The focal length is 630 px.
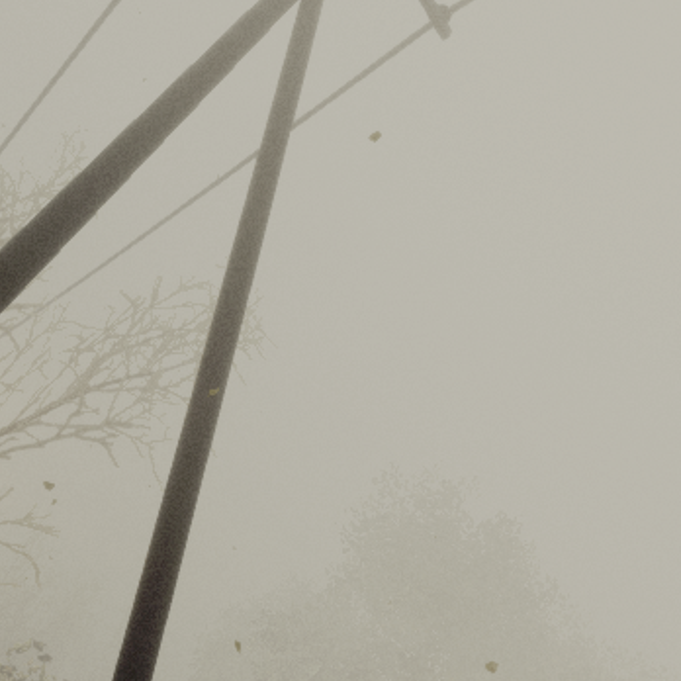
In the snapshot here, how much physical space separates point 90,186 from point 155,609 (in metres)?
2.84

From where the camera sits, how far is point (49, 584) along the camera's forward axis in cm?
3367

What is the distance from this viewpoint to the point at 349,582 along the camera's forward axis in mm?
29072

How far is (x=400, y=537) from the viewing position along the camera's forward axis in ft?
91.0

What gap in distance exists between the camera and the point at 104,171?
171 inches

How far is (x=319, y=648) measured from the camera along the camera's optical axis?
99.6ft

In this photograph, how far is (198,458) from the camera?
435cm

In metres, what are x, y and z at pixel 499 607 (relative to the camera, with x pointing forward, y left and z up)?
(23.67, -6.16, -10.49)

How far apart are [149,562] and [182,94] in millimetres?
3468

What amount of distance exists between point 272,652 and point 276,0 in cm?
2595

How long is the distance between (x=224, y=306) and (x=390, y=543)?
84.0ft

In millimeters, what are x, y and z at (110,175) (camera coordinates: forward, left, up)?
(4361, 1586, 1099)

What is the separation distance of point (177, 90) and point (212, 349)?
1969 mm

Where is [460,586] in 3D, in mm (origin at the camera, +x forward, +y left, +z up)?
(23812, -4664, -9708)

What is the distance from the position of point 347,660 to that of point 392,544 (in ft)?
20.2

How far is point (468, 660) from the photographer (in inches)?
1010
